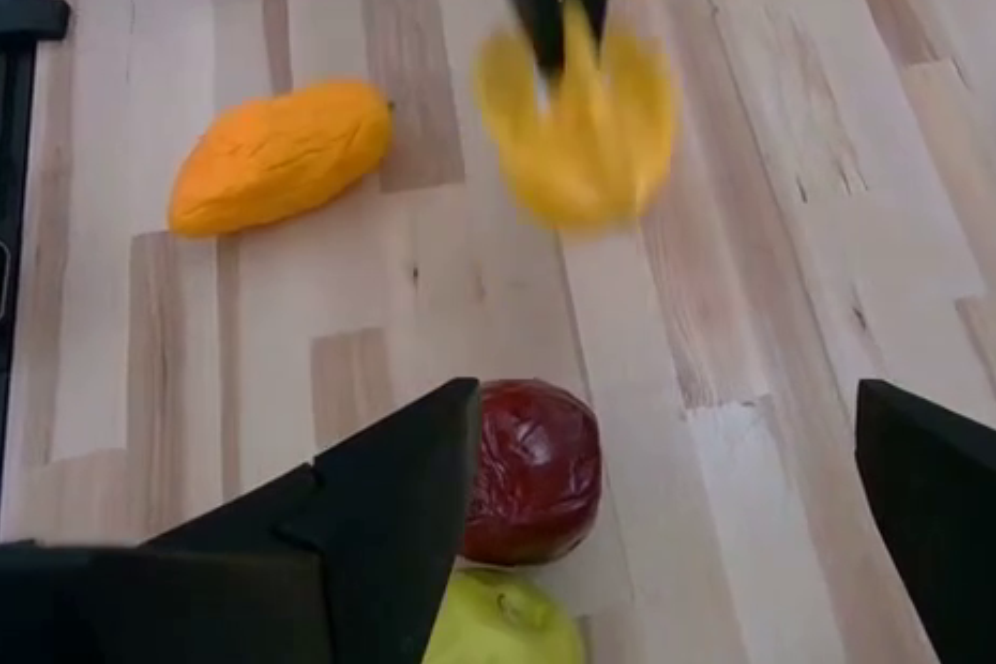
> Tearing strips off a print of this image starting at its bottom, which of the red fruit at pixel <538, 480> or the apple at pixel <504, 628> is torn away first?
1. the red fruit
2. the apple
2
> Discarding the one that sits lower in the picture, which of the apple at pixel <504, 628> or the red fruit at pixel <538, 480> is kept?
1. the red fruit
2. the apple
1
